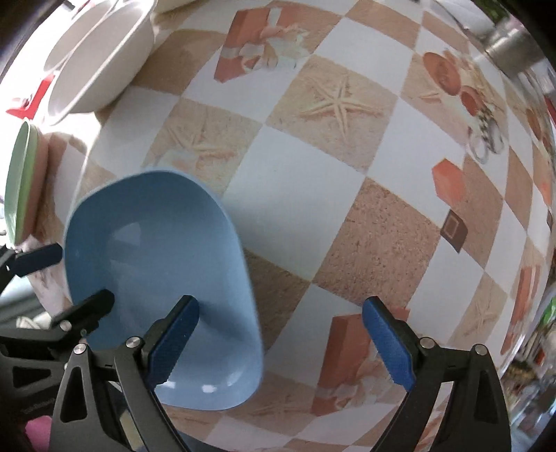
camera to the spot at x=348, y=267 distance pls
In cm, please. 11.5 cm.
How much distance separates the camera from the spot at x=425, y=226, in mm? I'd estimate 111 mm.
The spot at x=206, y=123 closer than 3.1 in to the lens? no
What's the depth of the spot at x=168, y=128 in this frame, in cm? Roughly 11.4 cm.
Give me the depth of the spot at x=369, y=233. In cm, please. That's 11.4 cm.
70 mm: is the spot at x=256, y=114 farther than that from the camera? yes
